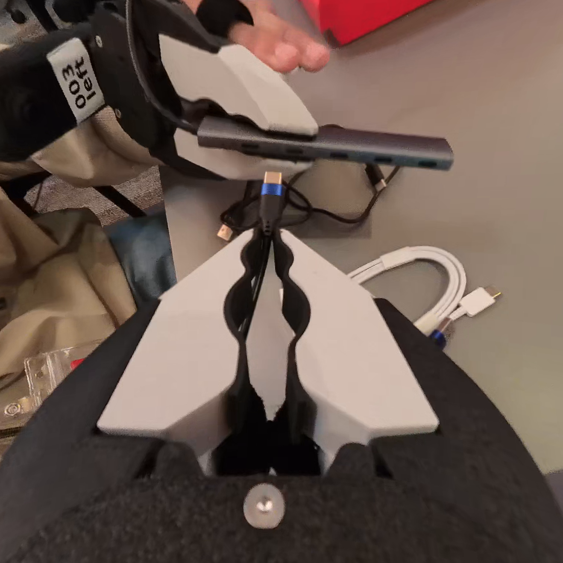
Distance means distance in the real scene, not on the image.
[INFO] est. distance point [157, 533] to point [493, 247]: 25.1 cm
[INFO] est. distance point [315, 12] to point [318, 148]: 22.3 cm
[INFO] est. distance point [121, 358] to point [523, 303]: 23.4 cm
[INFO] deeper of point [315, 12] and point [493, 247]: Point [315, 12]
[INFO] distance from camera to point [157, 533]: 4.8 cm
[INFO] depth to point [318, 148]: 15.8 cm
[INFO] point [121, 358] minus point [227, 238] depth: -20.9 cm
